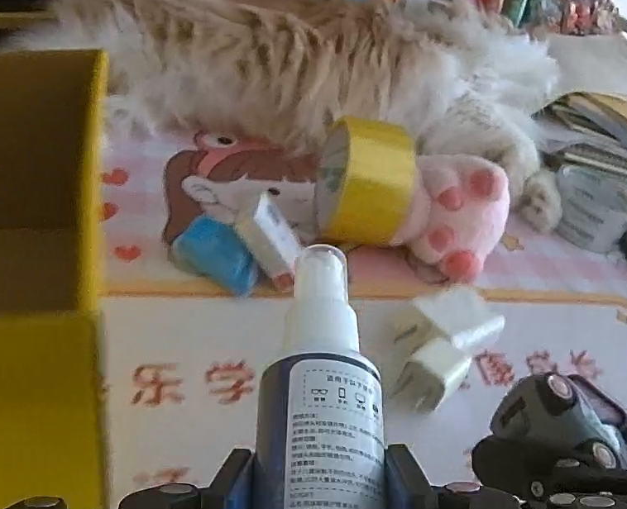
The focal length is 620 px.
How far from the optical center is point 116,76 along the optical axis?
1.502 ft

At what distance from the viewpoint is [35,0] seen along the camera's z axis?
22.96 inches

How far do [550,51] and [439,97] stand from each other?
0.683ft

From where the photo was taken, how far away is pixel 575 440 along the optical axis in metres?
0.18

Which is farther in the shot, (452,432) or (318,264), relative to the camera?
(452,432)

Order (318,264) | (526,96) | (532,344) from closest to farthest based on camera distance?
(318,264) < (532,344) < (526,96)

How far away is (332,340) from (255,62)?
0.36m

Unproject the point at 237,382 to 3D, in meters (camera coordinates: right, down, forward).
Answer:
(-0.037, 0.062, 0.295)

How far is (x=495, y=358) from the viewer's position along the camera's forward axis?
0.36m

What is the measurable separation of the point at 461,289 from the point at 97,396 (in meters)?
0.24

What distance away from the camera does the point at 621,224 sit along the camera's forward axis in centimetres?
50.1

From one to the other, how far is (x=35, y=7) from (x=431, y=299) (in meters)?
0.53

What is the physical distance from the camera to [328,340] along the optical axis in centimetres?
14.8

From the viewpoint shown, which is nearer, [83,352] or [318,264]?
[83,352]

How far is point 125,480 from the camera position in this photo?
236 mm

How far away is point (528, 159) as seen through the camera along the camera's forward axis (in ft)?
1.71

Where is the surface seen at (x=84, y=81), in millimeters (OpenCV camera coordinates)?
(-120, -93, 303)

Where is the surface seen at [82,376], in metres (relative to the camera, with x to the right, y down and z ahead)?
(-0.063, 0.032, 0.158)

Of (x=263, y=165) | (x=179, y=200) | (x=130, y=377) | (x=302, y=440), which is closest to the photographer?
(x=302, y=440)

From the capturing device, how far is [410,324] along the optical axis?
1.092 ft

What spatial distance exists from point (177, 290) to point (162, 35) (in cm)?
23.1

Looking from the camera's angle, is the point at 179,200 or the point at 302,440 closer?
the point at 302,440

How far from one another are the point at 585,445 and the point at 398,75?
0.38 meters
